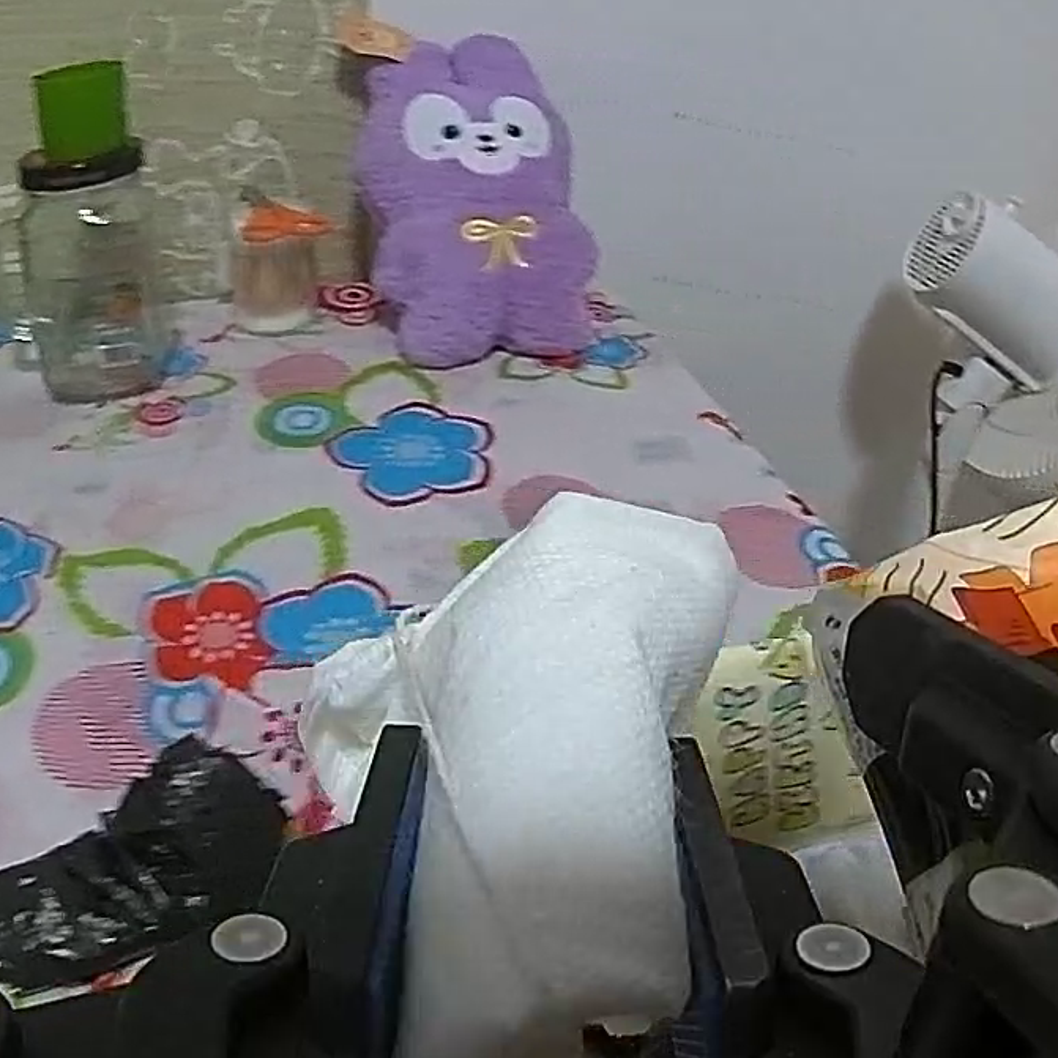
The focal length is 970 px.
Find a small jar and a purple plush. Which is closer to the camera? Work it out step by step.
Small jar: pixel (68, 270), depth ≈ 46.7 cm
Purple plush: pixel (462, 156), depth ≈ 54.6 cm
Depths: 46.7 < 54.6
Answer: small jar
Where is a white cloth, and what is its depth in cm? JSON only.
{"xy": [560, 661], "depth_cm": 10.0}
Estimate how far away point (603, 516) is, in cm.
12.3
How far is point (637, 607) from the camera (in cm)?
11.0
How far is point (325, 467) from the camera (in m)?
0.472
